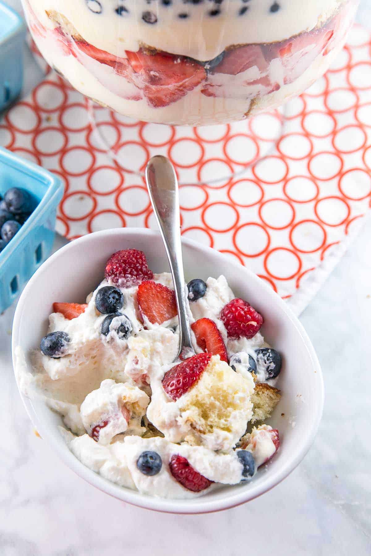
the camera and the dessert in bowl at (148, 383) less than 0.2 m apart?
No
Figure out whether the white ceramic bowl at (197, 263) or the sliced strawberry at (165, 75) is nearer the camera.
The sliced strawberry
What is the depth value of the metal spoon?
About 0.427 m
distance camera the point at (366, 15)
About 0.561 m
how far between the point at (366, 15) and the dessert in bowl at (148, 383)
About 0.308 m
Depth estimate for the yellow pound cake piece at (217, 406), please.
About 0.377 m
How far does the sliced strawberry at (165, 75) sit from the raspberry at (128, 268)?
About 0.096 m
